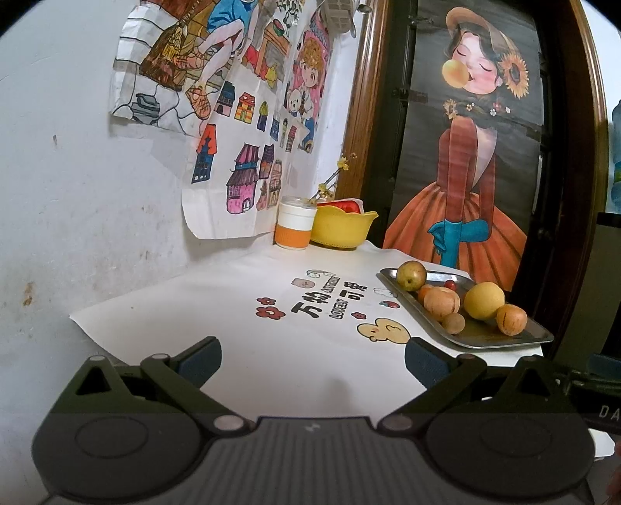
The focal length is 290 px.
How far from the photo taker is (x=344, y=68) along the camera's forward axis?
0.755 m

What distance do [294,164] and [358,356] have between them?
1.754 ft

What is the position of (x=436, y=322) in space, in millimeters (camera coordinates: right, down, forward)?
(149, 64, 322)

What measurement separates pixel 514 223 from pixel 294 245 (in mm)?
912

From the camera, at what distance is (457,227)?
0.995 metres

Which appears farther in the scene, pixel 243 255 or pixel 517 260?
pixel 517 260

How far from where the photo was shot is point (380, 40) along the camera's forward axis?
0.703 metres

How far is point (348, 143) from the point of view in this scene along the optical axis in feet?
2.660

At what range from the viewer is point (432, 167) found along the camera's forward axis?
0.965 meters

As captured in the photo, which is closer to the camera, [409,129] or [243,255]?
[243,255]

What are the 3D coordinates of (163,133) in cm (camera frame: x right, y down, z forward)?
(-16.0, -14.5, 25.4)

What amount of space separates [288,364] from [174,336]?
0.095 m

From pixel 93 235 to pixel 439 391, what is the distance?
0.907 feet

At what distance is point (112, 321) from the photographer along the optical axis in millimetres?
198

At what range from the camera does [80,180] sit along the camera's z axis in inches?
6.80

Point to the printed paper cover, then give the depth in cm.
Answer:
(317, 303), 35.3 cm

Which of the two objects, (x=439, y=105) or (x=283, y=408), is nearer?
(x=283, y=408)

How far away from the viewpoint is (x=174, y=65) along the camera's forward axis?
8.88 inches
